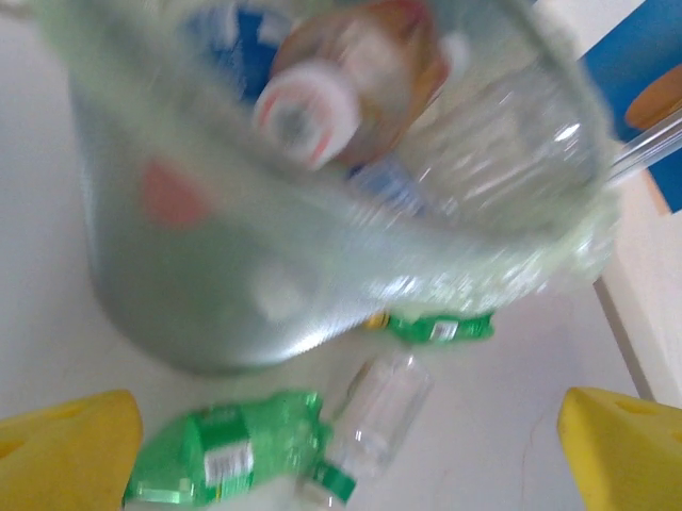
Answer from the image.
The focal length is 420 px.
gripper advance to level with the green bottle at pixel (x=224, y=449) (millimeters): 118
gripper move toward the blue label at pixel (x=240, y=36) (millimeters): 46 left; 79 up; 130 forward
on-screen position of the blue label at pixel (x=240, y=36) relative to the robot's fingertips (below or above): above
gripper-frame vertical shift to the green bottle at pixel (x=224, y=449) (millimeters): 158 down
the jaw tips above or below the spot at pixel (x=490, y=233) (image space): below
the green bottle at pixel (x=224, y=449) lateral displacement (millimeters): 78 left
